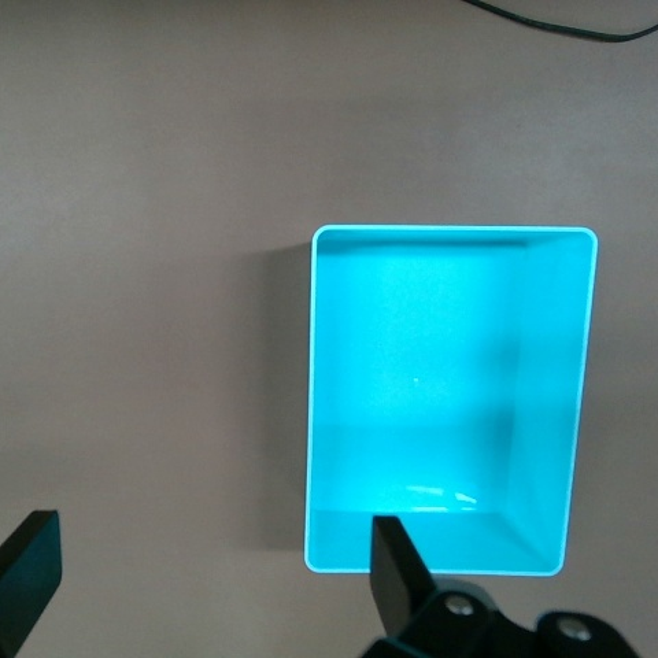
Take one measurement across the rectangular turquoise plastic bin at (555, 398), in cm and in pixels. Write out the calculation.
True size ≈ 25.2 cm
Opposite edges: (309, 396), (580, 403)
Size in the image = √((580 - 309)² + (403 - 396)²) = 271 px
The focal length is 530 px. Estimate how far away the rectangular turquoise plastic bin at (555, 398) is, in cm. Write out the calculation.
Depth = focal length × true size / size in the image = 530 × 25.2 / 271 = 49.3 cm
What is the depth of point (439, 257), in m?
0.543
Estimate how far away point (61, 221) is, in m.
0.550
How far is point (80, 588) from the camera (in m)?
0.614
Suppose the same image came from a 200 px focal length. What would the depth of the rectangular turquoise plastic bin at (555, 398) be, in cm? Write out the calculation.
Depth = focal length × true size / size in the image = 200 × 25.2 / 271 = 18.6 cm
